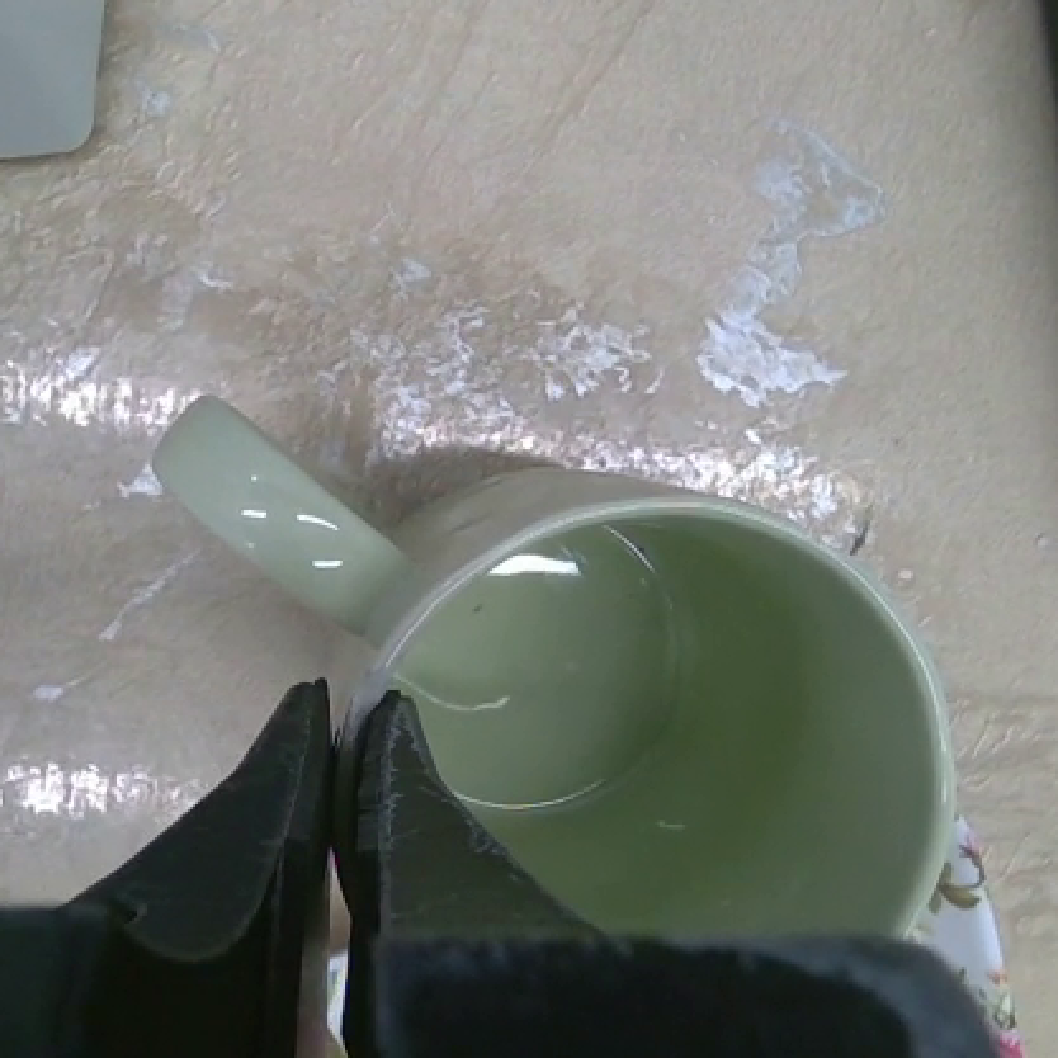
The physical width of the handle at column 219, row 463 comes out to 0.014m.
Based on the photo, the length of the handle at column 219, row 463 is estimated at 0.037m.
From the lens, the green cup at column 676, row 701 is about 0.206m away.
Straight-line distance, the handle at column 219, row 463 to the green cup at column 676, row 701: 0.117m.
